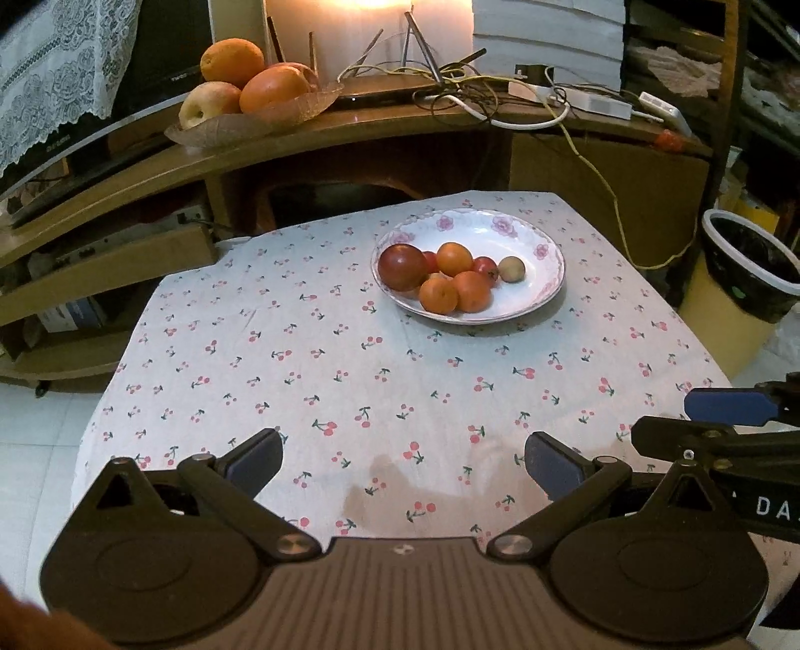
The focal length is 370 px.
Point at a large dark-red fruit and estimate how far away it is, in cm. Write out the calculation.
Position in the image: (401, 266)
Opposite edges: (391, 289), (413, 246)
Apparent size = √((413 - 391)² + (289 - 246)²) = 48 px
Physical size ≈ 4.2 cm
Depth = focal length × physical size / apparent size = 370 × 4.2 / 48 = 32.4 cm
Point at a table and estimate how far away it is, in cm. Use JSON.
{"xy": [300, 360], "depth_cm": 31.1}
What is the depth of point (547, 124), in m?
0.412
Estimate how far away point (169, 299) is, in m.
0.387
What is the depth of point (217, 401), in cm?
28.3
